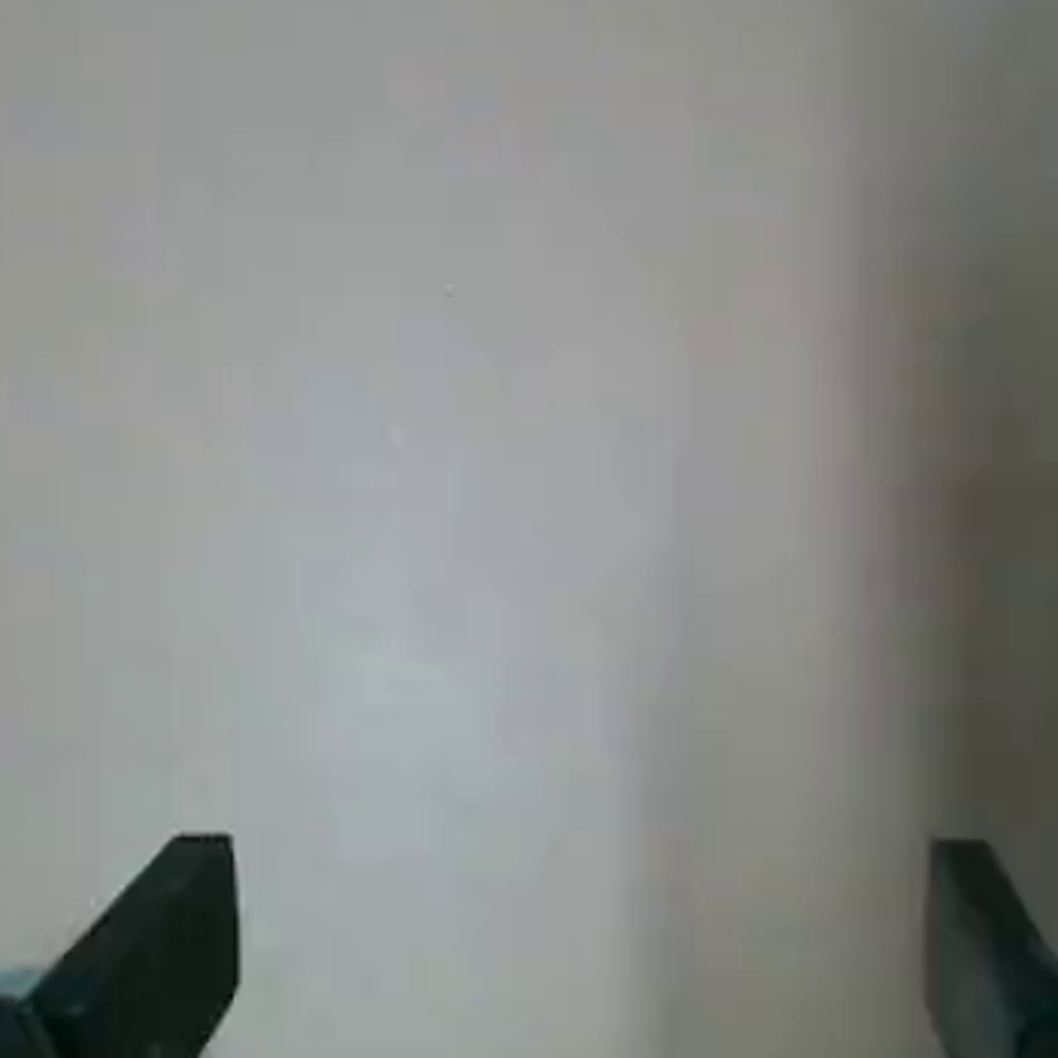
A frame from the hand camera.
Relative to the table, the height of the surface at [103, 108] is 0mm.
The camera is 579mm above the table.
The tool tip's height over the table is 431mm.
